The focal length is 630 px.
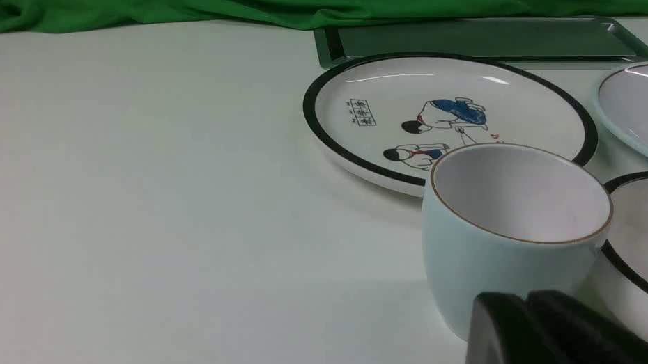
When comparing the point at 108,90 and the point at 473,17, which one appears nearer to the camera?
the point at 108,90

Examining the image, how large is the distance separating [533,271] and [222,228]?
0.571 ft

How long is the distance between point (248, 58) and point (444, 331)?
325 mm

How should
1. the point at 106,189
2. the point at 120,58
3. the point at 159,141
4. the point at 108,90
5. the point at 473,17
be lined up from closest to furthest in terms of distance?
the point at 106,189, the point at 159,141, the point at 108,90, the point at 120,58, the point at 473,17

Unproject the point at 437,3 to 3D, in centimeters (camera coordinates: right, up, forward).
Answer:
(10.7, 17.0, 60.8)

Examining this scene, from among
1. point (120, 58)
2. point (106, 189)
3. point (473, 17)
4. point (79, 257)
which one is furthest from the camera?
point (473, 17)

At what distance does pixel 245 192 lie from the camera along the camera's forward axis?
0.38m

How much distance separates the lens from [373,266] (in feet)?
1.10

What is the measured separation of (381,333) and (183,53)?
0.34 meters

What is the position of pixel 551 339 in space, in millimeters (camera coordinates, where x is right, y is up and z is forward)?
(35, -24, 101)

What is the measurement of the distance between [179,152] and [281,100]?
0.10 metres

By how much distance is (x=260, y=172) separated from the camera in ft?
1.31

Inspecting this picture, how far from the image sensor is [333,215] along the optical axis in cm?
36.9

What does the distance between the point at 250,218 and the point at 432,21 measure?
341 millimetres

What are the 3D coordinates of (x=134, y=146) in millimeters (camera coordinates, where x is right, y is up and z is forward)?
(-129, 24, 419)

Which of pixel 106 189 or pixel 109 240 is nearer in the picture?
pixel 109 240

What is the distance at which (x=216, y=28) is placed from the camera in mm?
592

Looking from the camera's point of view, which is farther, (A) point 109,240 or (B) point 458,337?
(A) point 109,240

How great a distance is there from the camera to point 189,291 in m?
0.31

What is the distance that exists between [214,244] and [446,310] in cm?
12.9

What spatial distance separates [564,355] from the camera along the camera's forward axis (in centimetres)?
9.7

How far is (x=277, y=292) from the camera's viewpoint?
314 mm

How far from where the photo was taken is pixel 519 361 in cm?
9.5
